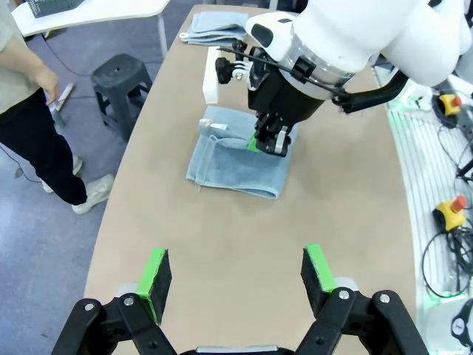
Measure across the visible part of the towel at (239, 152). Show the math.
Physical span ≈ 18.0 cm
Endpoints: (197, 142), (288, 164)
Span in pixels = √((288 − 197)² + (164 − 142)²) = 94 px
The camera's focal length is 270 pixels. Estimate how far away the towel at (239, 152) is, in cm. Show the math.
Distance = focal length × physical span / span in pixels = 270 × 18.0 / 94 = 51.7 cm
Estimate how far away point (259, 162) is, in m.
0.50
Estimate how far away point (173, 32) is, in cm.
214.9
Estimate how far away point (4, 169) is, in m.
1.43
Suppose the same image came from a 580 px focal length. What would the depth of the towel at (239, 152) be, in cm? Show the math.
Distance = focal length × physical span / span in pixels = 580 × 18.0 / 94 = 111.1 cm
